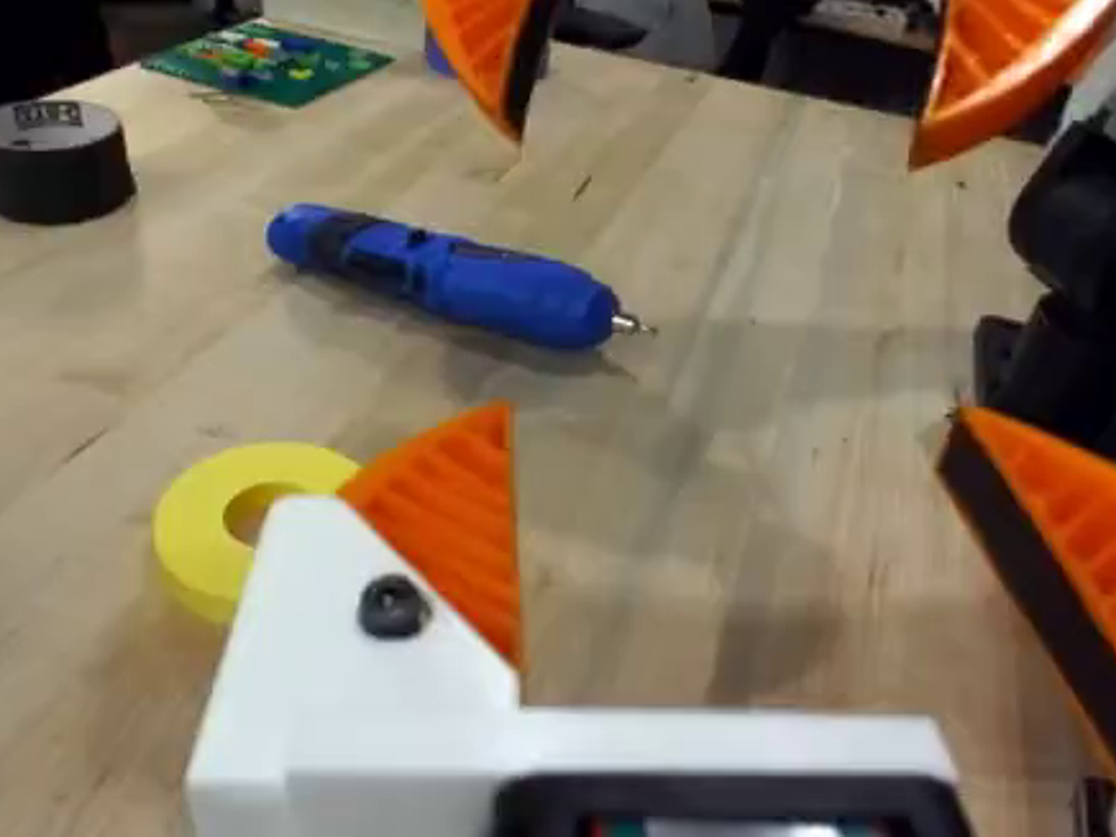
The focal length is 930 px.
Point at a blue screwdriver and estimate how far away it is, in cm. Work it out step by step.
Pixel: (505, 290)
Edges: (269, 224), (651, 332)
Size in pixels = √((651 − 269)² + (332 − 224)²) = 397 px
True size ≈ 22.4 cm
Depth = focal length × true size ÷ size in pixels = 930 × 22.4 ÷ 397 = 52.5 cm
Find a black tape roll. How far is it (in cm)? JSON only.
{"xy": [49, 144], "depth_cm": 55.6}
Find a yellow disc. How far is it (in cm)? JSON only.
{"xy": [254, 474], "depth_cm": 38.3}
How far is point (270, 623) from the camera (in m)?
0.129
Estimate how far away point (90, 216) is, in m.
0.575
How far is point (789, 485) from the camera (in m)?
0.438
